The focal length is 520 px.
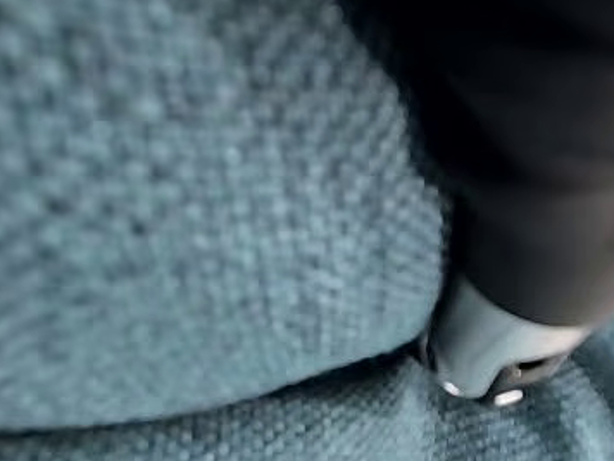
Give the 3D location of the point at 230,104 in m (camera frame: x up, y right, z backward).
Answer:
(0.012, -0.007, -0.054)

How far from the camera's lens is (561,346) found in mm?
71

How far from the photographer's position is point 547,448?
0.292 ft

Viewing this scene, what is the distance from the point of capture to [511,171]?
2.34 inches

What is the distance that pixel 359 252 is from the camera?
62mm

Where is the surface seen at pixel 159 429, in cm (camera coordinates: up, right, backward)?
(-2.5, -1.8, -6.6)

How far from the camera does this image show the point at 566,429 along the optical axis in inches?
3.57

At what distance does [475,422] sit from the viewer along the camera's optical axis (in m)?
0.089

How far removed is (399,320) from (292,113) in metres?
0.030

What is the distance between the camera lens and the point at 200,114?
2.10 inches

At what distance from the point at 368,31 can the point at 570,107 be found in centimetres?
2.4

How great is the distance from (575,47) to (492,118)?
1.1 centimetres

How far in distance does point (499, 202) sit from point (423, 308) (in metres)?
0.018

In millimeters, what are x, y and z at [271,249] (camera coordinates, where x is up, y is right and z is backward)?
(-2, -4, -58)

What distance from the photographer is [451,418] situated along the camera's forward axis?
88 mm

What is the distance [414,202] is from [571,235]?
20 mm

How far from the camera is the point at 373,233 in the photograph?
62 millimetres

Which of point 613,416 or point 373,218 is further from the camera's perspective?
point 613,416

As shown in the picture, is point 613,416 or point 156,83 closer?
point 156,83

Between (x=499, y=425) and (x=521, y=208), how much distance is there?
0.050 meters

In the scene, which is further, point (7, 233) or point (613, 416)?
point (613, 416)
